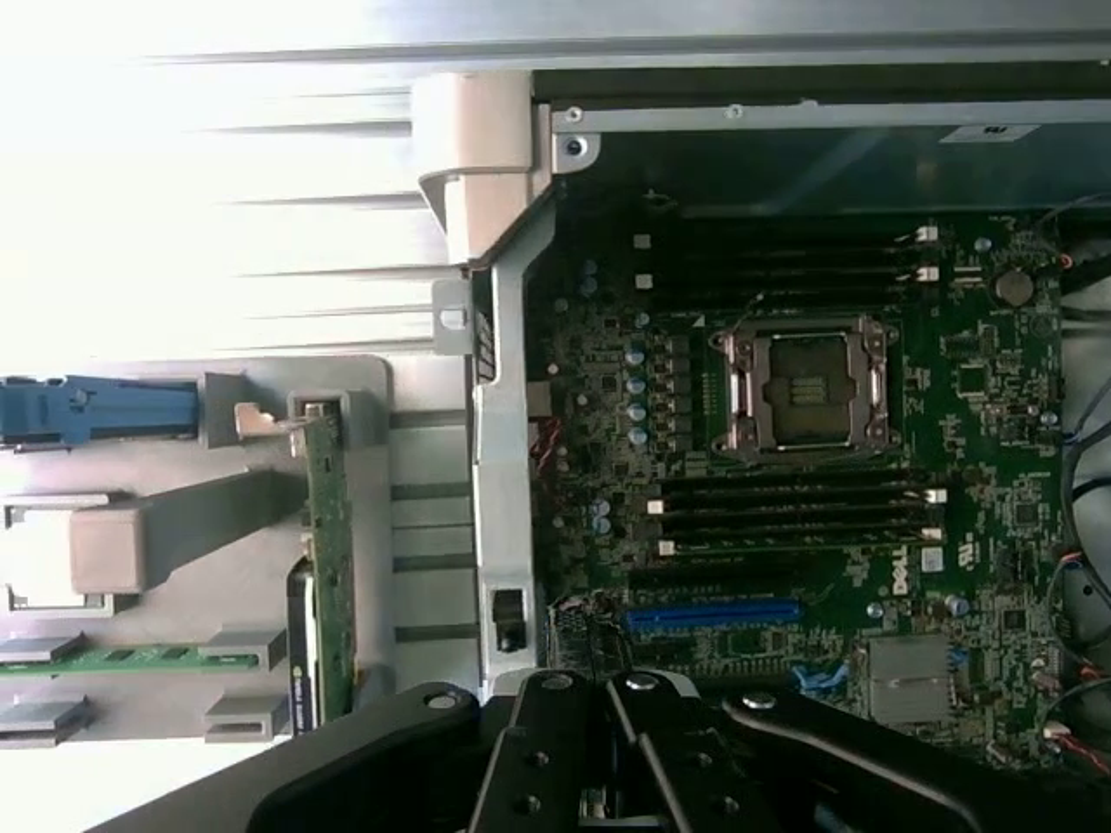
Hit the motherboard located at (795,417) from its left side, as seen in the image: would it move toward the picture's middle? no
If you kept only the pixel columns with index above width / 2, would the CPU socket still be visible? yes
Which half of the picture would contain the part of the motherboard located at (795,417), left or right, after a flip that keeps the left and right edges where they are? right
